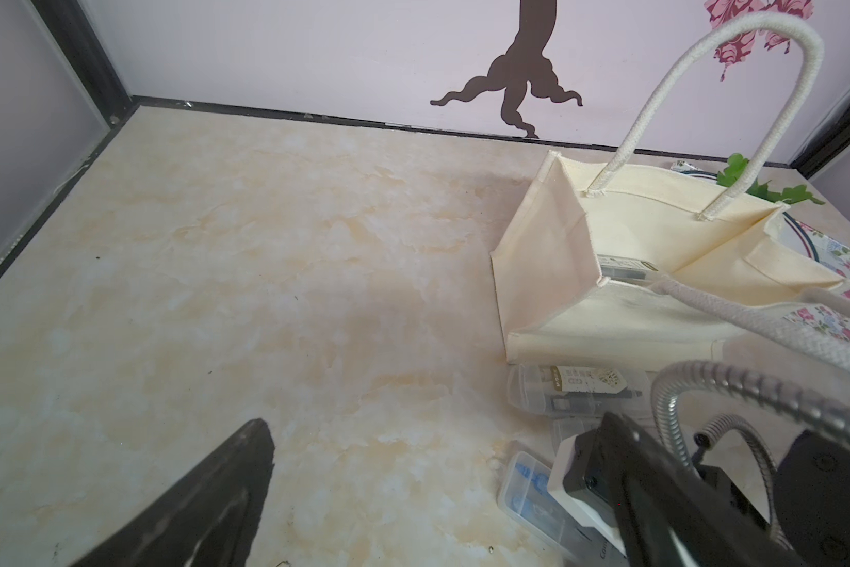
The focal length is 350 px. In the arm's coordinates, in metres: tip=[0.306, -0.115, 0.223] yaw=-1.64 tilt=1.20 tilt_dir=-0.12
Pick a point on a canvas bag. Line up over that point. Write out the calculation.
Canvas bag: at (649, 213)
Where the gripper would land: (390, 522)
Gap right in the image ≈ 0.231 m
Gap up in the image ≈ 0.225 m
Image right, in the arm's axes = (cos(yaw), sin(yaw)) = (cos(-1.64), sin(-1.64)) = (-0.069, -0.998)
Image up, in the arm's axes = (-sin(yaw), cos(yaw)) = (0.998, -0.069)
Move = gap right × image right + gap up × image up = 0.231 × (-0.069, -0.998) + 0.225 × (0.998, -0.069) = (0.209, -0.246) m
Target = tip + move = (0.306, -0.115) + (0.209, -0.246) = (0.515, -0.361) m
Length of the move = √(0.209² + (-0.246)²) = 0.323 m
Lined up before moving (within 0.02 m)? 0.323 ≥ 0.02, so no
